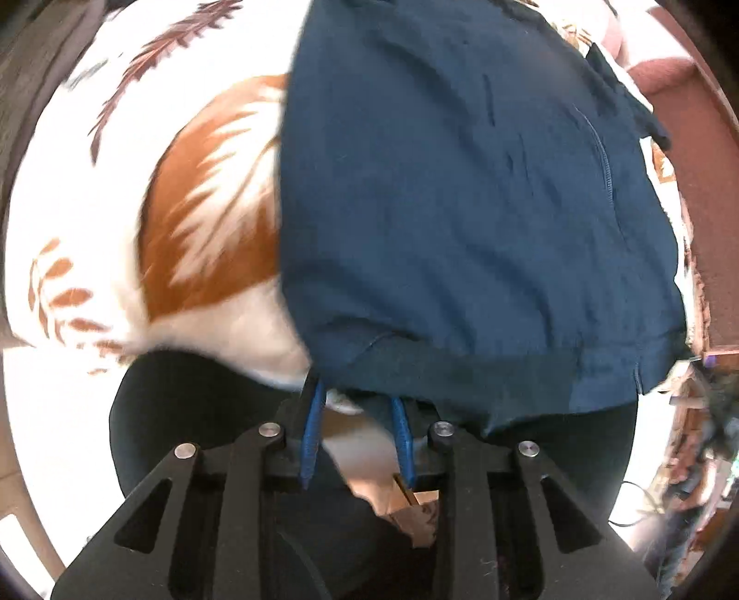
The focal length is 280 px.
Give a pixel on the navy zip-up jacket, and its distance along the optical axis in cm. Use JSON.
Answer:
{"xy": [462, 194], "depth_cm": 12.8}

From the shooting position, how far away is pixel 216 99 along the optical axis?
0.380 ft

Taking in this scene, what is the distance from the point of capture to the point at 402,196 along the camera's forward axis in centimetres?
12.5

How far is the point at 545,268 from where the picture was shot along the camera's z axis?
0.414ft

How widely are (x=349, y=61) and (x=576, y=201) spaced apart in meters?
0.171

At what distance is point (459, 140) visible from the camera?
13.0 centimetres

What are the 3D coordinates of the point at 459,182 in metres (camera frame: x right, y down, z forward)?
(0.052, -0.061, 0.128)

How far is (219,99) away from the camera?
11.6 cm

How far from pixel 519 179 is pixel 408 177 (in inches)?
2.75

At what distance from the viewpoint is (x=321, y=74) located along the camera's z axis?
0.128m

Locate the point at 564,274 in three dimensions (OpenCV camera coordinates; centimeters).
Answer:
(11.5, -1.6, 12.7)

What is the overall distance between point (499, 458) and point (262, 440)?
0.069m

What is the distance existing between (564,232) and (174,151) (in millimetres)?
223

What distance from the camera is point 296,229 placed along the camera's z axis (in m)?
0.119

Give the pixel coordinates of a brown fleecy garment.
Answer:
(33, 69)

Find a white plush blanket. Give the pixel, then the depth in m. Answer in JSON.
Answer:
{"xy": [153, 222], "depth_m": 0.110}

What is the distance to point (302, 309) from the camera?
0.394 feet
